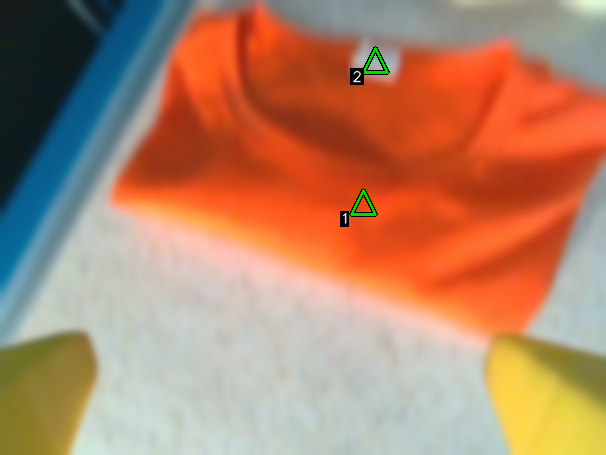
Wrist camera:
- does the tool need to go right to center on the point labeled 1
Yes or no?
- yes
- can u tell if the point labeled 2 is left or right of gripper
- right
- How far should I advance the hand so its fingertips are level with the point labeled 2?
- around 17.7 cm
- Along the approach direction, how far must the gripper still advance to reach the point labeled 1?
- around 12.7 cm
